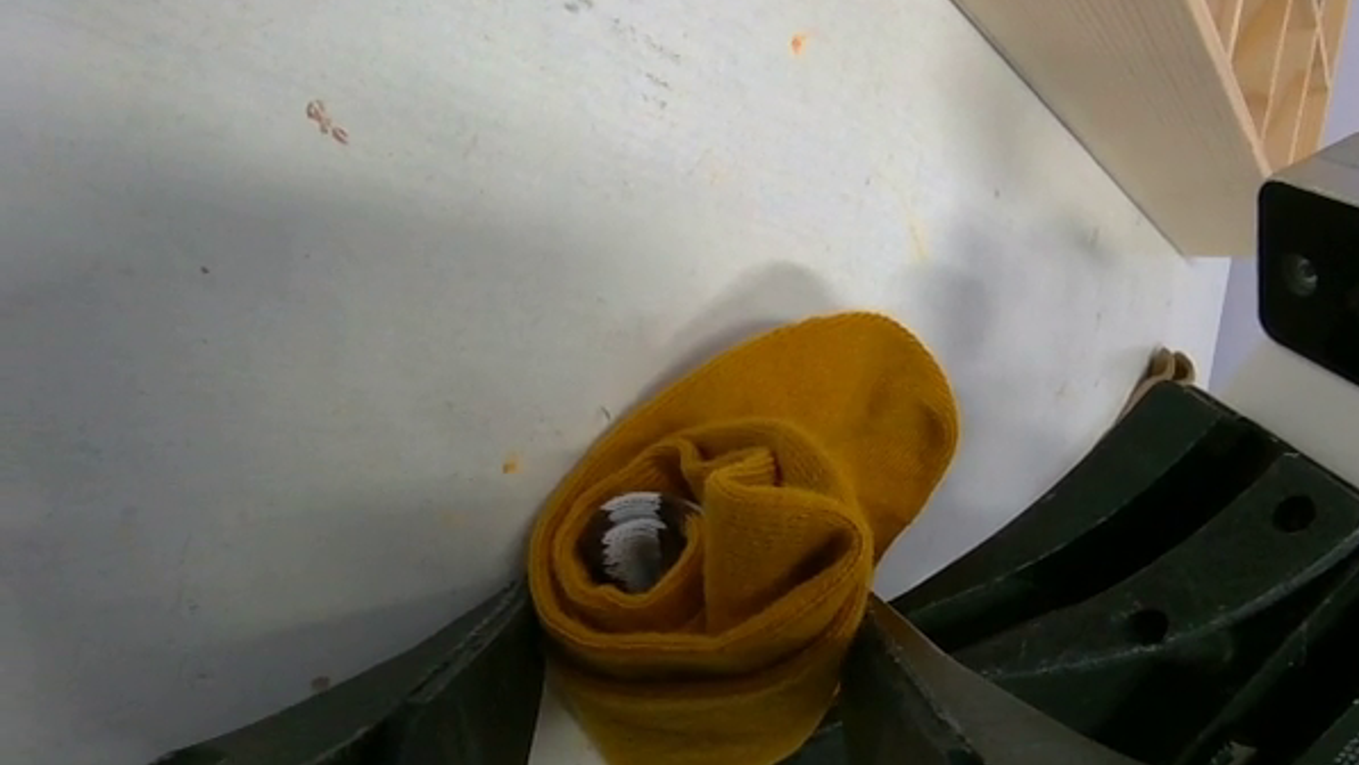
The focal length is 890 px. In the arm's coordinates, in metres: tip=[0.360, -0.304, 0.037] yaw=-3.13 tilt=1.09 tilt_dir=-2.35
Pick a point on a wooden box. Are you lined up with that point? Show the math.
Wooden box: pixel (1180, 58)
Going straight down, the gripper lands at: (689, 603)
Offset right in the picture: about 0.173 m
Offset up in the picture: about 0.118 m
Picture right, in the arm's axes = (cos(yaw), sin(yaw)) = (cos(-3.13), sin(-3.13)) = (-1.000, -0.012)
Picture up, in the arm's axes = (-sin(yaw), cos(yaw)) = (0.012, -1.000)
Move = offset right * picture right + offset up * picture up = 0.173 * (-1.000, -0.012) + 0.118 * (0.012, -1.000) = (-0.172, -0.120) m
Target = tip + move = (0.360, -0.304) + (-0.172, -0.120) = (0.188, -0.424) m
Distance to move = sqrt((-0.172)^2 + (-0.120)^2) = 0.210 m
Lined up (within 0.02 m)? 0.210 >= 0.02, so no
